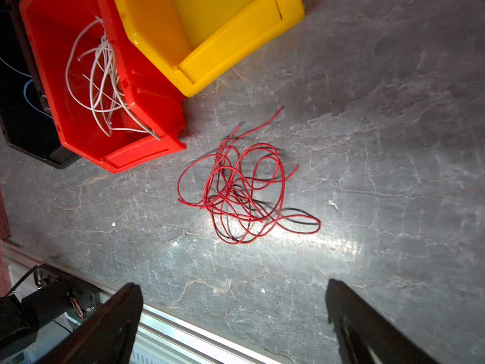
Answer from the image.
Determine the displacement, expressed in the gripper frame, that brings the fingertips to the yellow plastic bin at <195, 37>. Answer in inches. Return JSON. Count right and down and forward as positive.
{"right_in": -1.6, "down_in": -4.6, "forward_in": 7.6}

Which horizontal and vertical shift centers the end effector on the red bin at <55, 20>, in inches? Return JSON. Count right and down as positive.
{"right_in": -7.8, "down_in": -5.2}

Please report the distance between the lens and the red bin at <55, 20>. Answer in inches. Return JSON.
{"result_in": 9.0}

